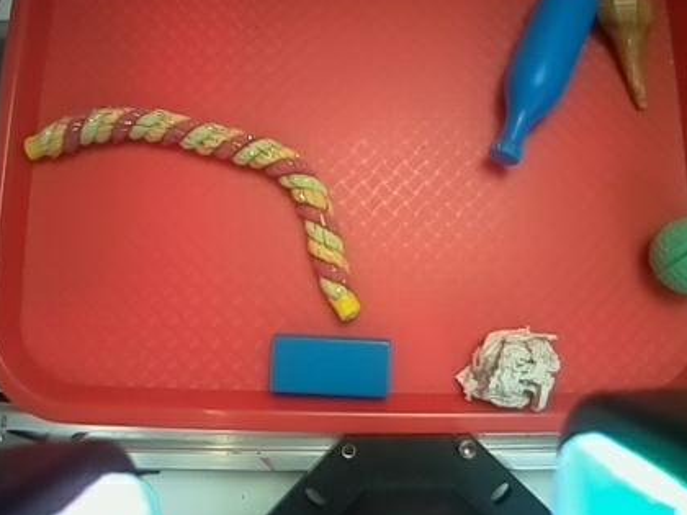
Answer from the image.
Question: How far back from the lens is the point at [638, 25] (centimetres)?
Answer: 29.0 centimeters

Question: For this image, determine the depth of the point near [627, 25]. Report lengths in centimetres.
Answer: 29.1 centimeters

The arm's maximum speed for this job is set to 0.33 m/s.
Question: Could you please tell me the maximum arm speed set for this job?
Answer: 0.33 m/s

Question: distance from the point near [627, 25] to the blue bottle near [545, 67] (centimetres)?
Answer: 6.0 centimeters

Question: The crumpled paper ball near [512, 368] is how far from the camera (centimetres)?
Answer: 26.2 centimeters

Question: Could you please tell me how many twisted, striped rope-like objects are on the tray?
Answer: Just one

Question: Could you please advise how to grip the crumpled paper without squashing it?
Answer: Gently, with light pressure

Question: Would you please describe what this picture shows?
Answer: A robot gripper's camera looks down on a red tray holding a twisted multicoloured rope-like object, a blue block, a crumpled paper ball, a blue bottle-shaped object, a green ball-like object and a tapered tan object.

